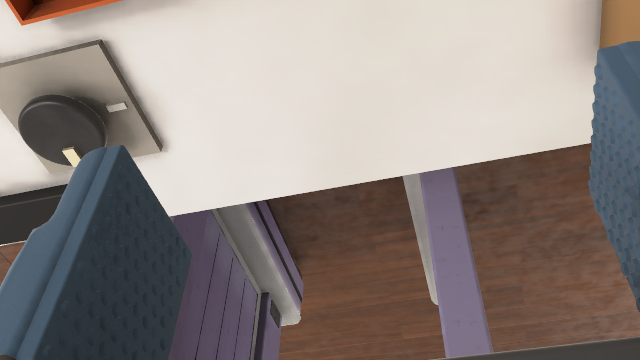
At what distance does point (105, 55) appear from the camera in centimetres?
46.1

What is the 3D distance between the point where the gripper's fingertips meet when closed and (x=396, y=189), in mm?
1470

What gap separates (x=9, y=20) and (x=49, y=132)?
0.289ft

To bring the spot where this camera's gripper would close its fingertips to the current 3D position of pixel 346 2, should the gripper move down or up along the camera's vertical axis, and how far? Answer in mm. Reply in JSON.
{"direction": "up", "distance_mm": 126}

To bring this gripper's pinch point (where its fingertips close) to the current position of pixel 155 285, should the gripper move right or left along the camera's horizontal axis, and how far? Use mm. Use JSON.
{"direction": "left", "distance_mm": 45}

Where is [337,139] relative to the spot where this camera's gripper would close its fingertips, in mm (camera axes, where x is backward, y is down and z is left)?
(-391, -32, -6)

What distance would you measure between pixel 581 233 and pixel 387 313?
2.149 feet

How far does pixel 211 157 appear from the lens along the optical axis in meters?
0.540

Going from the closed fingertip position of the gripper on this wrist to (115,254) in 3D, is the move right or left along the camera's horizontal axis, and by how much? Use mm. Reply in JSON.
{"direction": "left", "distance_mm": 49}

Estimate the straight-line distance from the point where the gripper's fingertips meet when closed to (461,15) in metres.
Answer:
0.343

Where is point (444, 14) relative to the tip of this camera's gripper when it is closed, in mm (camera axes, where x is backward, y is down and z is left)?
(-308, -118, -82)

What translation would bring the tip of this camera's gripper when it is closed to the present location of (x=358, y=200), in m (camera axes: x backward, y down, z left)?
(-1.488, 0.058, -0.095)

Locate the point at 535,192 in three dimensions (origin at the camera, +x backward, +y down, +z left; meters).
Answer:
(-1.583, 0.033, -0.568)

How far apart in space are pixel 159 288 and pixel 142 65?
0.377m

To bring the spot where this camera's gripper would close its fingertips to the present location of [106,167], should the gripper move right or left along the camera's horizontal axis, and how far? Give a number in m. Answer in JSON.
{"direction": "left", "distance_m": 0.053}

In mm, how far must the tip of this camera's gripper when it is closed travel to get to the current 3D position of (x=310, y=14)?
333

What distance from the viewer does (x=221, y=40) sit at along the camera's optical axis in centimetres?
45.8

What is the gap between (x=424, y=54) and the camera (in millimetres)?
462

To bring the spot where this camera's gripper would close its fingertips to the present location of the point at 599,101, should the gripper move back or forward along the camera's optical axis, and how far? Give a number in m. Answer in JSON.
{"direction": "back", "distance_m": 0.018}

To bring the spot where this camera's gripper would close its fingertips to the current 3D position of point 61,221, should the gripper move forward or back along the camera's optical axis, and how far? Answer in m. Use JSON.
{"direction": "back", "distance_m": 0.019}
